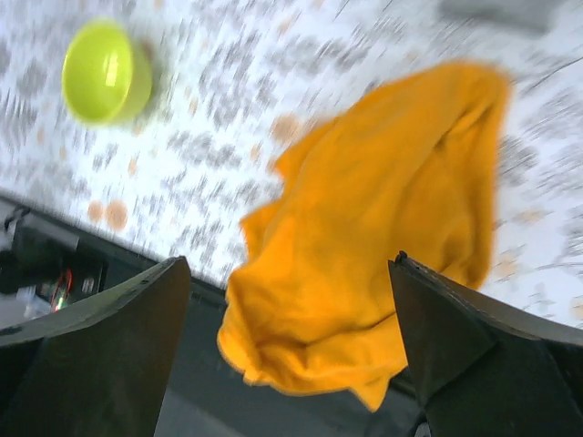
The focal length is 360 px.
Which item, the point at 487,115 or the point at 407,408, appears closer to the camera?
the point at 487,115

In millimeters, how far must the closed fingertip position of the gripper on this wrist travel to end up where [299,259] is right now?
119

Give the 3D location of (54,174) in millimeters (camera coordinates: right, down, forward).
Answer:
(-341, -70, 503)

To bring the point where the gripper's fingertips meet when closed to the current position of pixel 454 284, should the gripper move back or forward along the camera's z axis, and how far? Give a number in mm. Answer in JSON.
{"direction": "back", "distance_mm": 43}

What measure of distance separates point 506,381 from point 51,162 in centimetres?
59.6

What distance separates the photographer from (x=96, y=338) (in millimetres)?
79

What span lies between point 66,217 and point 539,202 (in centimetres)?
55.4

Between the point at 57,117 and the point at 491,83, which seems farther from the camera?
the point at 57,117

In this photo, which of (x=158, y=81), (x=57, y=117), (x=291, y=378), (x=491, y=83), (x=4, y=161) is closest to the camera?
(x=491, y=83)

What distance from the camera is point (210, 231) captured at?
39.4cm

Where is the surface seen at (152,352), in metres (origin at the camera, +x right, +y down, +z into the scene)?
(-0.044, 0.040, 0.110)

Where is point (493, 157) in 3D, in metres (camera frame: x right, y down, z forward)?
(0.143, -0.047, 0.252)

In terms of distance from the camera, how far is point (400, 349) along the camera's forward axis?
245mm

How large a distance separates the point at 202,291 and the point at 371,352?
0.218 m

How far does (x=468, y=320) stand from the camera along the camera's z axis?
83 millimetres

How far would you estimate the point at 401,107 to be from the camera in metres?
0.239

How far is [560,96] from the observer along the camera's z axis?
261mm

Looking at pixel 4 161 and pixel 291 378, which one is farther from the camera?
pixel 4 161

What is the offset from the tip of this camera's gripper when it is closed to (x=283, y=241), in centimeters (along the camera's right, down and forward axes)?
(-0.5, -0.3, 12.7)

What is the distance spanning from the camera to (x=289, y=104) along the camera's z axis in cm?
35.0

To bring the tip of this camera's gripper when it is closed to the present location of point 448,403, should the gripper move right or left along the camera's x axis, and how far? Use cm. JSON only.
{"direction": "right", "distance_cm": 4.3}

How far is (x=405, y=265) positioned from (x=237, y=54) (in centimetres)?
32.6

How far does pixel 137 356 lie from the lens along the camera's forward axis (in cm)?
9.9

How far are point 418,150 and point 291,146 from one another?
146mm

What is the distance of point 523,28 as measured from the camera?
0.269 meters

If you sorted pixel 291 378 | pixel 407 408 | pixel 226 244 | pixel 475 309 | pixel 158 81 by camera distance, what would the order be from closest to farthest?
pixel 475 309
pixel 291 378
pixel 407 408
pixel 226 244
pixel 158 81

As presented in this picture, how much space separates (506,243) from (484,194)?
0.055 metres
